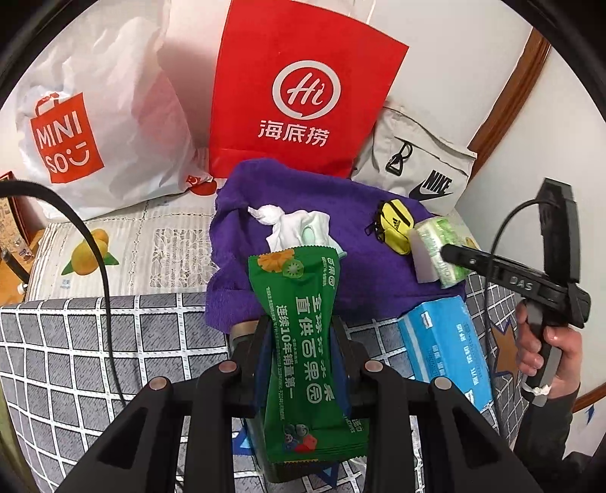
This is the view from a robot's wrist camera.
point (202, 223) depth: 27cm.
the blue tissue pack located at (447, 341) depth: 21cm.
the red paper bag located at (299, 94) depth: 23cm.
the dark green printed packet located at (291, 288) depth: 12cm.
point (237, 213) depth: 24cm.
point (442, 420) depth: 5cm.
